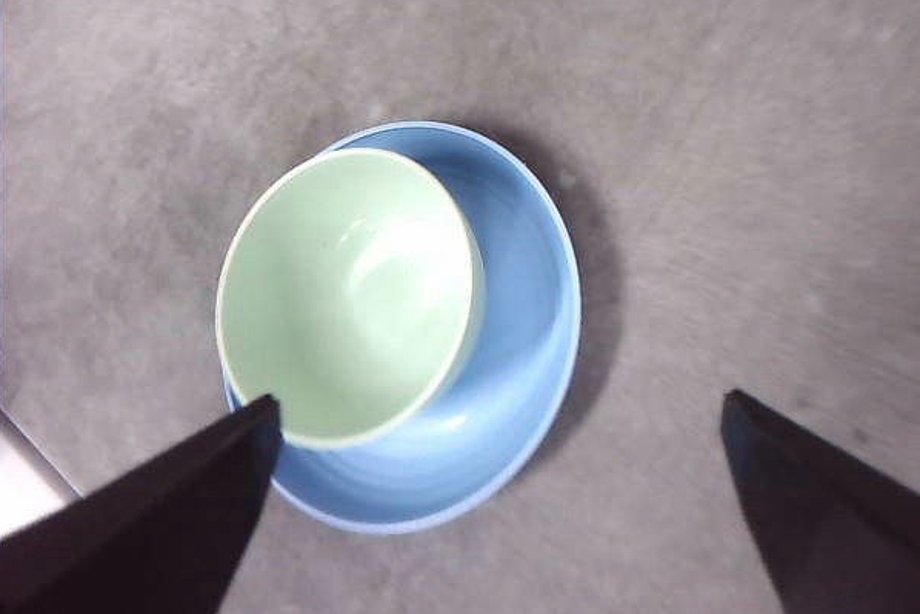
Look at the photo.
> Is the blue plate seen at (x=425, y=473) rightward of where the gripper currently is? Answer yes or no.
no
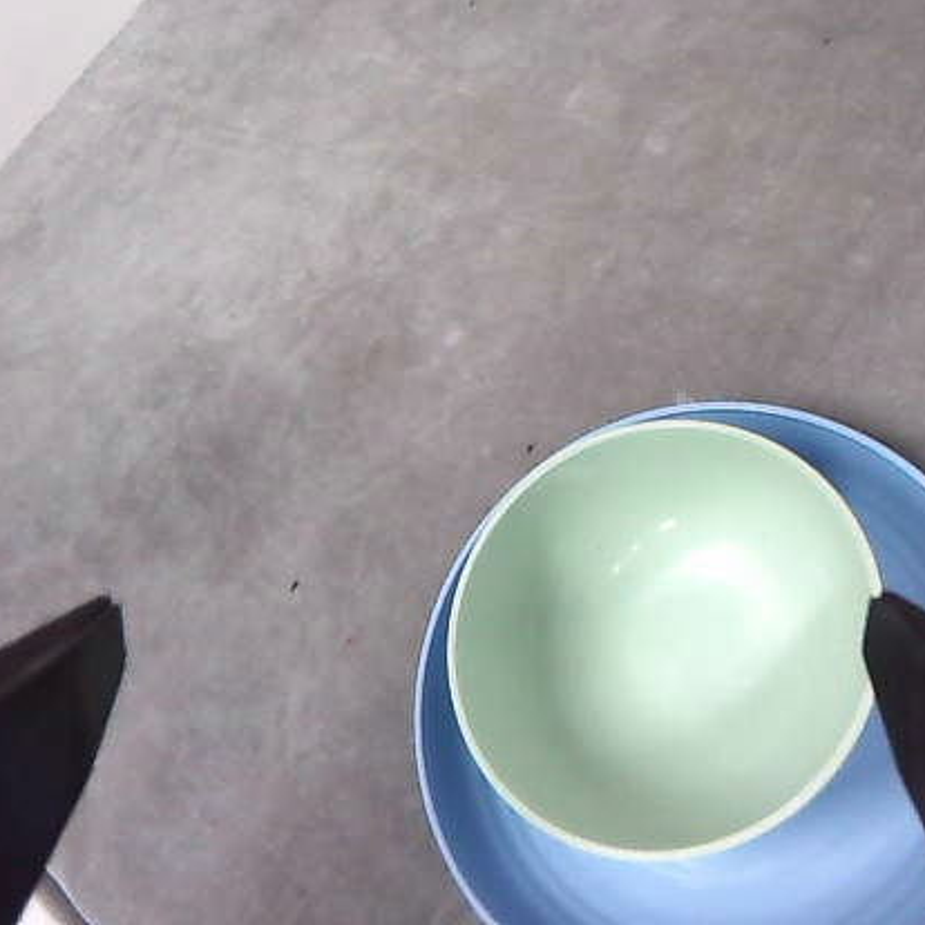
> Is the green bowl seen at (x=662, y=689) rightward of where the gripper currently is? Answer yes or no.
yes
